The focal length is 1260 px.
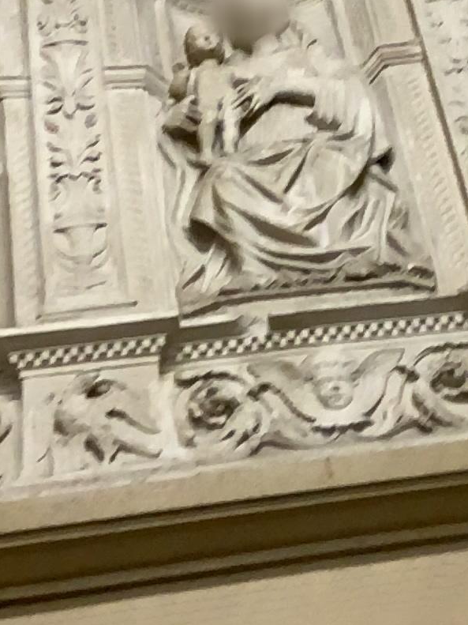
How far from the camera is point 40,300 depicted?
218 cm

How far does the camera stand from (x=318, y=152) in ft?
7.73

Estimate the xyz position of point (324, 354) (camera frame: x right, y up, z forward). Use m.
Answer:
(0.15, -0.07, 2.10)

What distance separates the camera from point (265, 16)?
2.58 metres

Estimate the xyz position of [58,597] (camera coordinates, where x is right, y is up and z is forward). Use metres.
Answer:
(-0.25, -0.40, 1.84)

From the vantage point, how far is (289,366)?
2.08m

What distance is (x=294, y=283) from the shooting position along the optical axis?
2.18 meters

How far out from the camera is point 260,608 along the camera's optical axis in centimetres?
183

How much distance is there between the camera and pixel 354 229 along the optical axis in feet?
7.41

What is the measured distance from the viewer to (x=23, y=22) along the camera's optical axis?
8.29 feet

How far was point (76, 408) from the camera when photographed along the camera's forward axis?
6.67 ft
